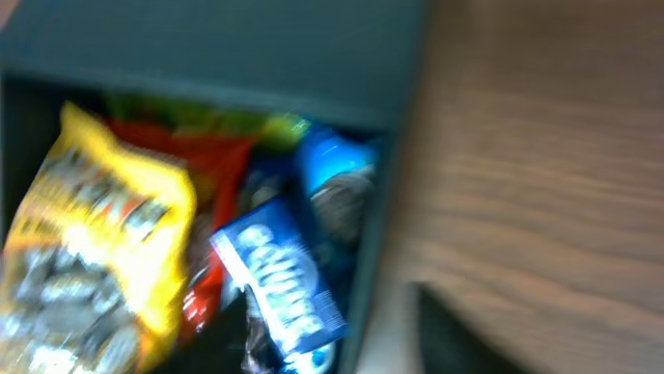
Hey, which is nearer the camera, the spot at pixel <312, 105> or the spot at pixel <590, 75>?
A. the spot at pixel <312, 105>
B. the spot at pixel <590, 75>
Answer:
A. the spot at pixel <312, 105>
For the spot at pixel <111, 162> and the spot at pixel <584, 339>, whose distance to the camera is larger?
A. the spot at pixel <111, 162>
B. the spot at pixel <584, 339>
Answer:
B. the spot at pixel <584, 339>
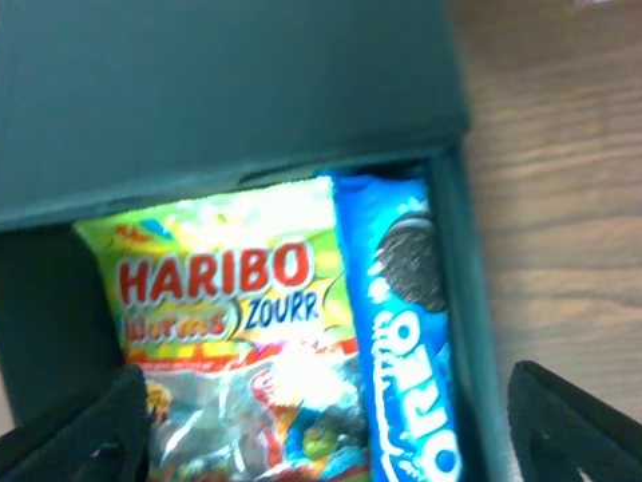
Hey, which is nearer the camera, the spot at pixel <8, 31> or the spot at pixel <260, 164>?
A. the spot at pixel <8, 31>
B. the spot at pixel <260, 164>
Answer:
B. the spot at pixel <260, 164>
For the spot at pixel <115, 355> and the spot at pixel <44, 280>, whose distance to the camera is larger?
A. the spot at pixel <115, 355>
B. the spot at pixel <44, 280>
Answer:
A. the spot at pixel <115, 355>
